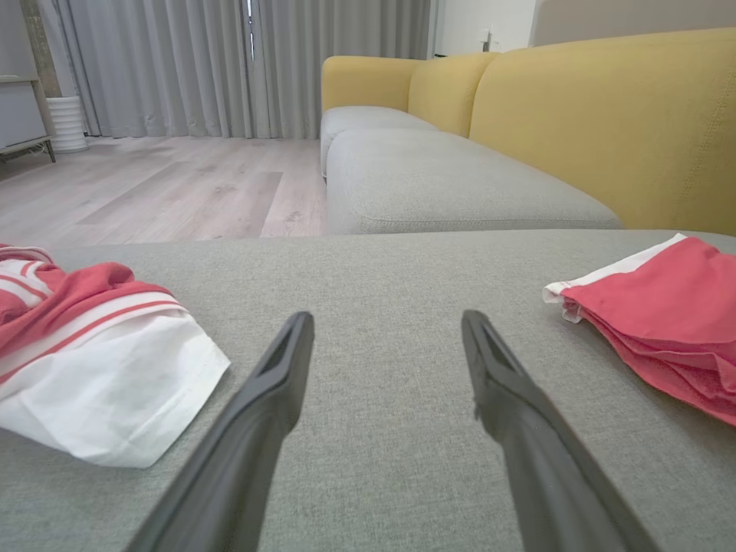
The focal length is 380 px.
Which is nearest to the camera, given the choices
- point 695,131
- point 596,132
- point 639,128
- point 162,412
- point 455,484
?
point 455,484

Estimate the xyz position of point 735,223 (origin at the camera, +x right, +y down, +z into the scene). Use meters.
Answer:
(0.705, -0.103, 0.664)

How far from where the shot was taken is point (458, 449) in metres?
0.189

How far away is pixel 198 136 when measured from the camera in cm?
352.0

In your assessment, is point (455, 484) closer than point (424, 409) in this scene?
Yes

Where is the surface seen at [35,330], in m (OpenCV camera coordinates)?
(-0.180, 0.029, 0.204)

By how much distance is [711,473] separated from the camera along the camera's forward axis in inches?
7.02

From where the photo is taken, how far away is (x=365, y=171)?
0.867m

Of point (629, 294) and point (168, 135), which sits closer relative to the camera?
point (629, 294)

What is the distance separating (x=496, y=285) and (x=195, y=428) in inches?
10.04

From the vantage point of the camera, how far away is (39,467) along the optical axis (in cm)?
17.8

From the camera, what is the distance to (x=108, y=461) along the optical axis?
16.7 cm

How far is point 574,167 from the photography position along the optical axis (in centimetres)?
92.5

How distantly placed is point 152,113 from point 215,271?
3.800 meters

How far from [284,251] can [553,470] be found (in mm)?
369

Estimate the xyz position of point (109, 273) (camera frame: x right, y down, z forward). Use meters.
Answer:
(-0.177, -0.002, 0.261)

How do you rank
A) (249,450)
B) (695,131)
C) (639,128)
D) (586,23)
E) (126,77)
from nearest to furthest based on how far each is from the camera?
(249,450)
(695,131)
(639,128)
(586,23)
(126,77)

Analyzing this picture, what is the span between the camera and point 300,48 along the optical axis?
3.307 meters

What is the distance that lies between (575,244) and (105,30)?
13.333ft

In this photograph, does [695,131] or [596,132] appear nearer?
[695,131]

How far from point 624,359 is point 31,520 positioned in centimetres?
32.4

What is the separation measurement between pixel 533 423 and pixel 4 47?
12.224ft

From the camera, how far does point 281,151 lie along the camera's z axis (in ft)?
9.866
